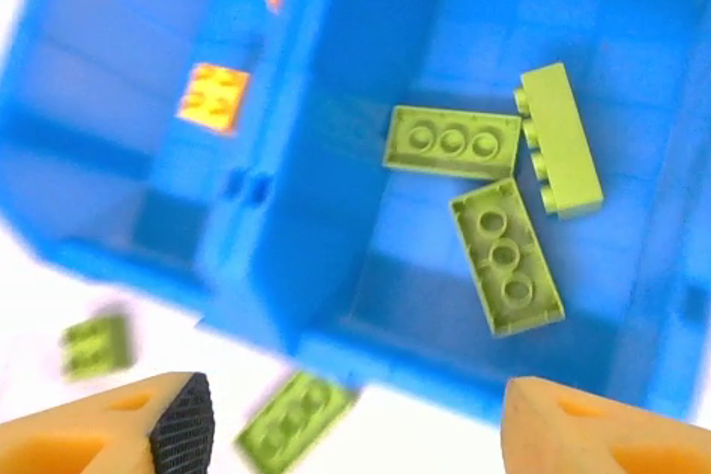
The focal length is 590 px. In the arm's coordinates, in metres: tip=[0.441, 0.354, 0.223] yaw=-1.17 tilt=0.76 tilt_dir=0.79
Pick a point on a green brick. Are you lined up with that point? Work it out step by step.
Green brick: at (430, 140)
Spot straight below the gripper: (496, 352)
Offset right in the picture ≈ -0.024 m
Offset up in the picture ≈ 0.102 m
Picture right, in the arm's axes = (cos(yaw), sin(yaw)) = (cos(-1.17), sin(-1.17)) = (0.390, -0.921)
Picture up, in the arm's axes = (-sin(yaw), cos(yaw)) = (0.921, 0.390)
Move = offset right × picture right + offset up × picture up = -0.024 × (0.390, -0.921) + 0.102 × (0.921, 0.390) = (0.085, 0.062) m
Target = tip + move = (0.441, 0.354) + (0.085, 0.062) = (0.526, 0.416) m
Distance to move = √(0.085² + 0.062²) = 0.105 m
Lined up (within 0.02 m)? 0.105 ≥ 0.02, so no
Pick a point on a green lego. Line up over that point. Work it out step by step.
Green lego: at (510, 271)
Spot straight below the gripper: (496, 352)
Offset right in the picture ≈ 0.011 m
Offset up in the picture ≈ 0.036 m
Picture right, in the arm's axes = (cos(yaw), sin(yaw)) = (cos(-1.17), sin(-1.17)) = (0.390, -0.921)
Picture up, in the arm's axes = (-sin(yaw), cos(yaw)) = (0.921, 0.390)
Move = offset right × picture right + offset up × picture up = 0.011 × (0.390, -0.921) + 0.036 × (0.921, 0.390) = (0.037, 0.004) m
Target = tip + move = (0.441, 0.354) + (0.037, 0.004) = (0.478, 0.358) m
Distance to move = √(0.037² + 0.004²) = 0.037 m
Lined up already (within 0.02 m)? 0.037 ≥ 0.02, so no
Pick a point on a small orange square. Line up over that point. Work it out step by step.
Small orange square: at (209, 103)
Spot straight below the gripper: (496, 352)
Offset right in the picture ≈ -0.136 m
Offset up in the picture ≈ 0.127 m
Picture right, in the arm's axes = (cos(yaw), sin(yaw)) = (cos(-1.17), sin(-1.17)) = (0.390, -0.921)
Picture up, in the arm's axes = (-sin(yaw), cos(yaw)) = (0.921, 0.390)
Move = offset right × picture right + offset up × picture up = -0.136 × (0.390, -0.921) + 0.127 × (0.921, 0.390) = (0.064, 0.175) m
Target = tip + move = (0.441, 0.354) + (0.064, 0.175) = (0.505, 0.529) m
Distance to move = √(0.064² + 0.175²) = 0.186 m
Lined up already (within 0.02 m)? 0.186 ≥ 0.02, so no
